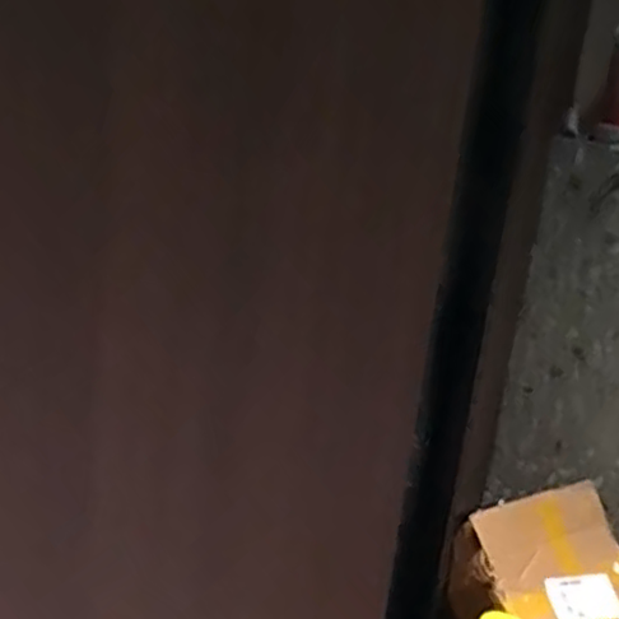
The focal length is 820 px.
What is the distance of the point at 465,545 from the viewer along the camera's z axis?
1291mm

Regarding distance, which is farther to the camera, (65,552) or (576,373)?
(576,373)

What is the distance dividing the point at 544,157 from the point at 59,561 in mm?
1029

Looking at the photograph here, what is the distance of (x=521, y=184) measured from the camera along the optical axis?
1.299 meters

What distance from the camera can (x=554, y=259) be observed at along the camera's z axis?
4.471 feet

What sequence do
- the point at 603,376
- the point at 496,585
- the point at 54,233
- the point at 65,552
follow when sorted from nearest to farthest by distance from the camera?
the point at 54,233, the point at 65,552, the point at 496,585, the point at 603,376

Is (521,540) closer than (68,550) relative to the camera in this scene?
No

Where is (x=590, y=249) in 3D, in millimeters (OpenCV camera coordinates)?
(462, -100, 1343)

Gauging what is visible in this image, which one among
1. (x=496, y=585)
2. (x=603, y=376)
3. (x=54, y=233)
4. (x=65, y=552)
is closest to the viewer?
(x=54, y=233)

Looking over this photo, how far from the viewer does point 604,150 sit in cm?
129.6

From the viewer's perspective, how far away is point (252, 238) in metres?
0.378

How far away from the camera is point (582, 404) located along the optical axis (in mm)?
1400

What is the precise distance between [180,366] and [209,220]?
8.2cm

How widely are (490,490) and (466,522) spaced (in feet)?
0.657

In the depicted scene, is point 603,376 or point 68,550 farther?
point 603,376

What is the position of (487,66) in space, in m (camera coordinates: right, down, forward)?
(0.065, -0.088, 0.300)

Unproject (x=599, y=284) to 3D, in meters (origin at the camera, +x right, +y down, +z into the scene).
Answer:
(0.479, -0.041, 1.346)

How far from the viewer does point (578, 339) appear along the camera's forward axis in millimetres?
1373

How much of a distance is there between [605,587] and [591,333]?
41.4cm

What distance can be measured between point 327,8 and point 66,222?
154 mm

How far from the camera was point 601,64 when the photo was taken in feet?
4.639

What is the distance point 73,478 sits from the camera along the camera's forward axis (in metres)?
0.460
